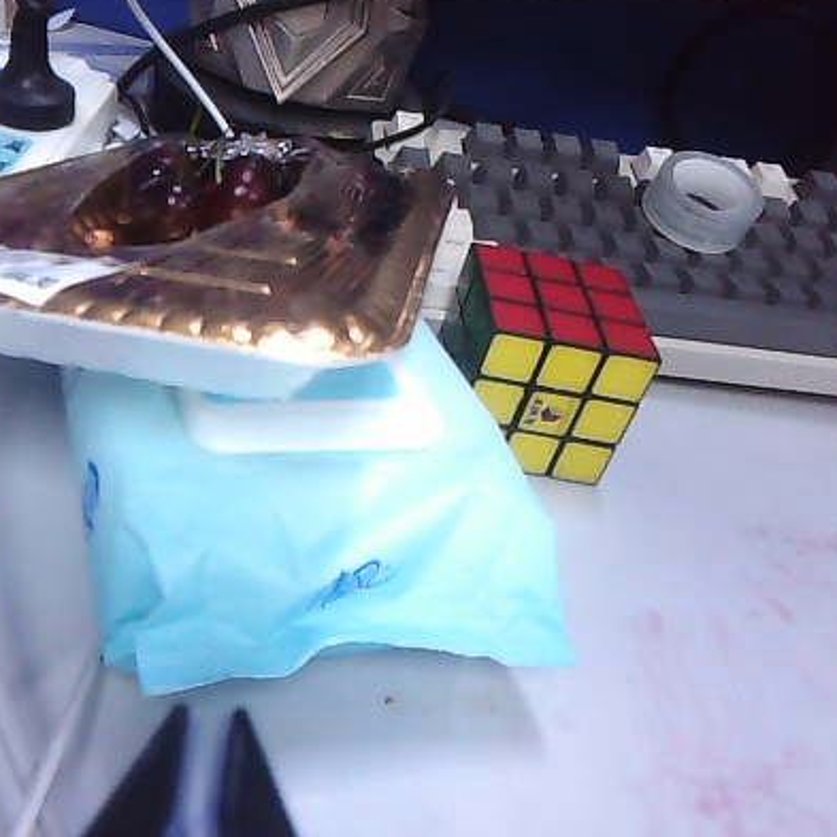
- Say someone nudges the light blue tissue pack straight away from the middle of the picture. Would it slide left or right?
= left
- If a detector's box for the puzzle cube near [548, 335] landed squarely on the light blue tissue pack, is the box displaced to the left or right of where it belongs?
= left
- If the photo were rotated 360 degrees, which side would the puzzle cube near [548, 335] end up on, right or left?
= right
